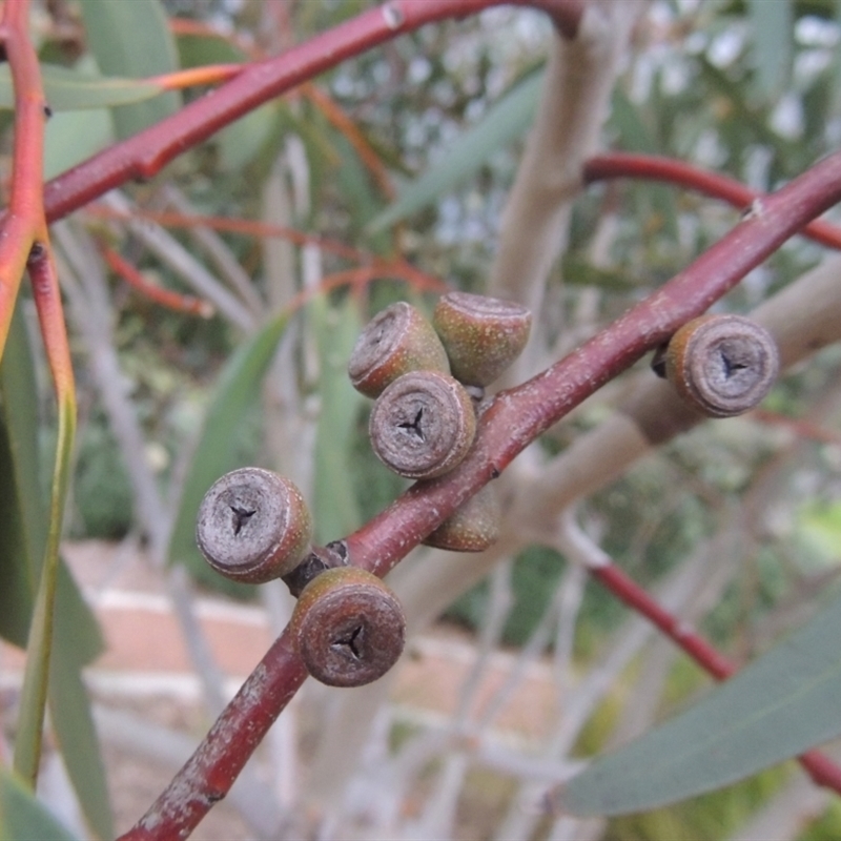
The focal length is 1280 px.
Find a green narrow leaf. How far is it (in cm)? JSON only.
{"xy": [46, 601], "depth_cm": 9.8}
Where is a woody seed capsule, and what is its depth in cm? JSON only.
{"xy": [253, 526], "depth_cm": 9.1}
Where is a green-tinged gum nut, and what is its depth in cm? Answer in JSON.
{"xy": [348, 627], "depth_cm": 8.8}
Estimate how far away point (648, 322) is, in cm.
10.3
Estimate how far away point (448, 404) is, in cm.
9.3
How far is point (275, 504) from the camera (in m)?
0.091
